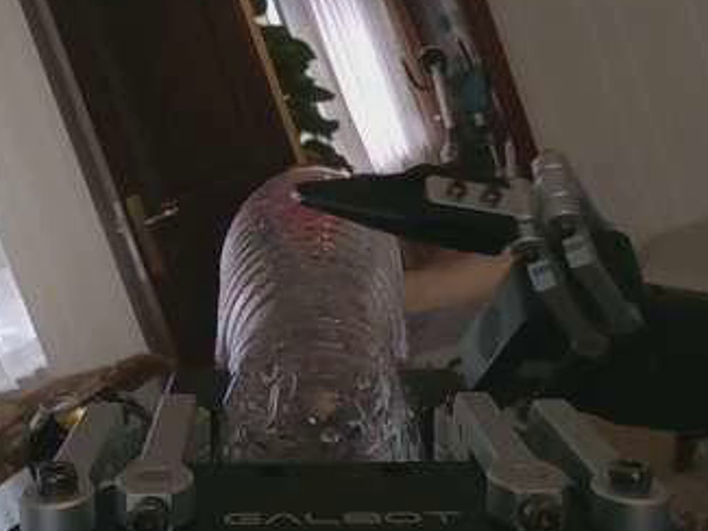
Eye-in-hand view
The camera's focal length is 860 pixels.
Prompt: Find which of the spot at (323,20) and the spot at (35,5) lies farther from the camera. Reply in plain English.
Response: The spot at (323,20), by depth.

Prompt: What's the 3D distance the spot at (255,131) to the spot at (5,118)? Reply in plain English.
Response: Roughly 0.81 m.

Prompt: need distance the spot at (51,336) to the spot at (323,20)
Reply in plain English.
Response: ~2.84 m

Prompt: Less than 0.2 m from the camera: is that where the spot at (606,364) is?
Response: no

